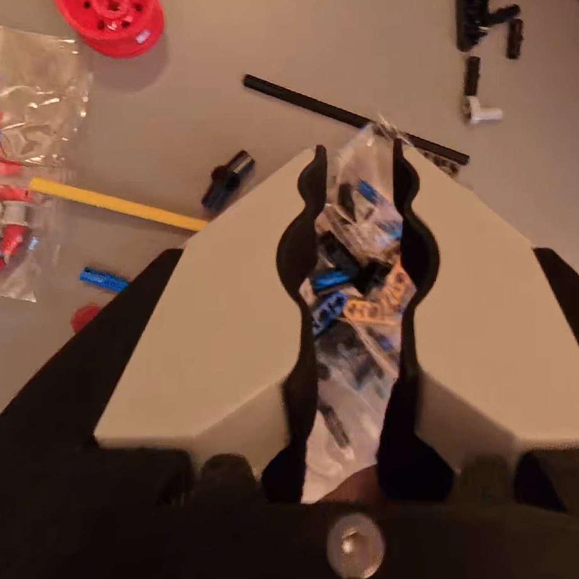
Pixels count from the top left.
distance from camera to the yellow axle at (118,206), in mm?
Depth: 183 mm.
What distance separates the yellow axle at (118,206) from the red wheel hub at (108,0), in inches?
Around 2.8 in, point to point.
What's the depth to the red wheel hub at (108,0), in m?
0.169 m from the camera.
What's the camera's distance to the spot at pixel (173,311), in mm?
It's about 86 mm away.
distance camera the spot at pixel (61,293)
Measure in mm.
194 mm, roughly.
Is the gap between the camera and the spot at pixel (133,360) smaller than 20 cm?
yes
